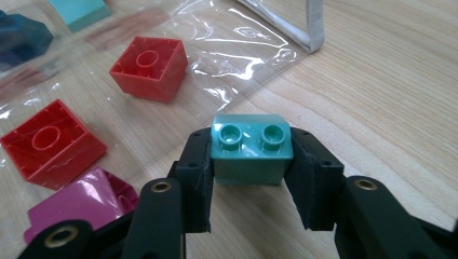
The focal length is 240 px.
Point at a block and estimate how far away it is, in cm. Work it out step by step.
Location: (148, 69)
Opposite edges: (118, 60), (184, 73)
Size in the image = sqrt((184 - 118)^2 + (73 - 60)^2) = 67 px
Actual size ≈ 3.7 cm
Distance = focal length * actual size / size in the image = 240 * 3.7 / 67 = 13.3 cm
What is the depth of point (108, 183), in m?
0.089
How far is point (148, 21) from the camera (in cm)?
18.0
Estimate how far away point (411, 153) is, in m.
0.118
